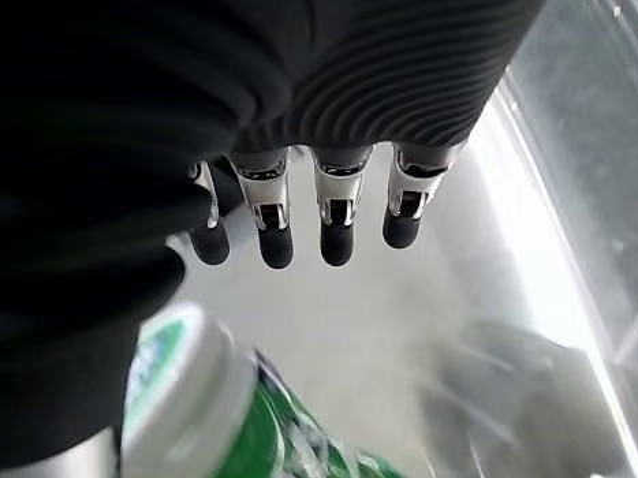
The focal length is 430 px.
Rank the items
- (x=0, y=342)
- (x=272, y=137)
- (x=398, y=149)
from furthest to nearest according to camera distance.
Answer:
(x=398, y=149) → (x=272, y=137) → (x=0, y=342)

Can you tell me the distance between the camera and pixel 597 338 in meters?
0.190

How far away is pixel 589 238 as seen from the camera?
211mm

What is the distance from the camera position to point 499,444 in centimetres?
18.9

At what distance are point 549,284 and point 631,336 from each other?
42mm

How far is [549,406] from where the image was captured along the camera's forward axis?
0.186 metres

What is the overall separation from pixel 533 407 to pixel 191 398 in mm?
163

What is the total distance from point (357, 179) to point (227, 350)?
64mm

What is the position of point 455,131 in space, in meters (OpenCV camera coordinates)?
(0.029, -0.023, 0.095)

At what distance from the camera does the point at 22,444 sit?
0.197 feet

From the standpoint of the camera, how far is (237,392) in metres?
0.103

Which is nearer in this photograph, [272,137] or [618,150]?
[272,137]

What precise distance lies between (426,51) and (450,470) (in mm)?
193

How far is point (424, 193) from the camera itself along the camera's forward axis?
0.139 m

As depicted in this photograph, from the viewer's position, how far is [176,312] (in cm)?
12.2

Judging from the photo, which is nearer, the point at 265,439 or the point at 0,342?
the point at 0,342

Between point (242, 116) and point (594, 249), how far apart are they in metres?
0.206

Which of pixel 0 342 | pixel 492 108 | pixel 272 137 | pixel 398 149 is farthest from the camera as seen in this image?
pixel 492 108

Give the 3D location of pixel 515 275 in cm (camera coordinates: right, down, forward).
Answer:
(10.3, 1.9, 22.3)

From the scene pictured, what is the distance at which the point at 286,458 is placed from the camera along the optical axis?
10.4 centimetres

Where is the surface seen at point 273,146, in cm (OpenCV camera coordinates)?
(-0.9, -1.8, 8.8)

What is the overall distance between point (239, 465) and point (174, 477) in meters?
0.015
